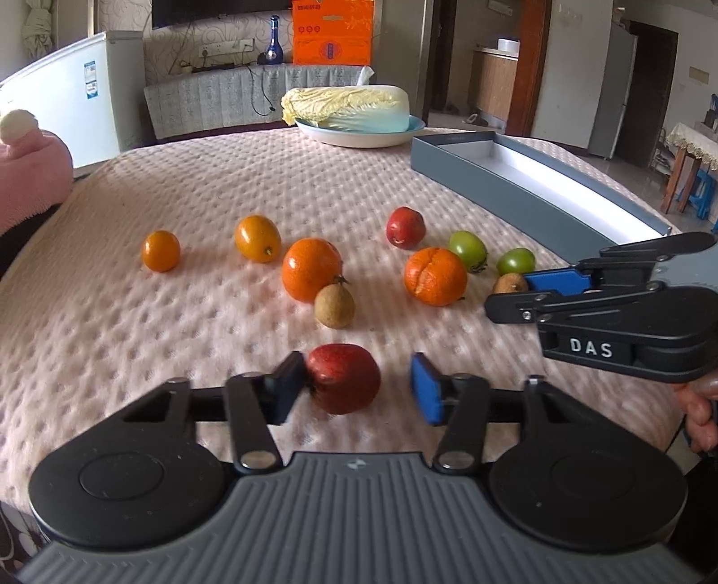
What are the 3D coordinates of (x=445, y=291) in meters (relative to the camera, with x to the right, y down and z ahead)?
(0.053, 0.006, 0.199)

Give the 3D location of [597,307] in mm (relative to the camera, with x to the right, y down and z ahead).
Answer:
(102, 11, 116)

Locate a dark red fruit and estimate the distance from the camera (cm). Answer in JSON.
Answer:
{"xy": [346, 378], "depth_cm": 13.7}

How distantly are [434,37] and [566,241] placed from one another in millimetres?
2313

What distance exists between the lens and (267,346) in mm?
181

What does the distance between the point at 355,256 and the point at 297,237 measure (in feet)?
0.17

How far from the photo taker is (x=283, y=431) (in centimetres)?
14.1

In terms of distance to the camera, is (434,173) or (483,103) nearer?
(434,173)

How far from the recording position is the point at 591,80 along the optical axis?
2.06 meters

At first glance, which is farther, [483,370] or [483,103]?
[483,103]

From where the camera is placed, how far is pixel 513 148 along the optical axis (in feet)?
1.42

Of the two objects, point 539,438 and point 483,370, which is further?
point 483,370

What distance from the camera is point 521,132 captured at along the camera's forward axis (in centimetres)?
238.0

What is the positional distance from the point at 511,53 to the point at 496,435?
3406 mm

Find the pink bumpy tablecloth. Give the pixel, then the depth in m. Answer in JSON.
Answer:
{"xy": [225, 180], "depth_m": 0.355}

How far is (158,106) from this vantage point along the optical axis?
1385 mm

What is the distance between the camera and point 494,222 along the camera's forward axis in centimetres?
30.8

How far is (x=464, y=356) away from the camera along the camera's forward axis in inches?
7.15

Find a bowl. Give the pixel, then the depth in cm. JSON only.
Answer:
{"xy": [359, 139], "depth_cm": 43.2}

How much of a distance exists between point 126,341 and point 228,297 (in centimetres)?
7.6
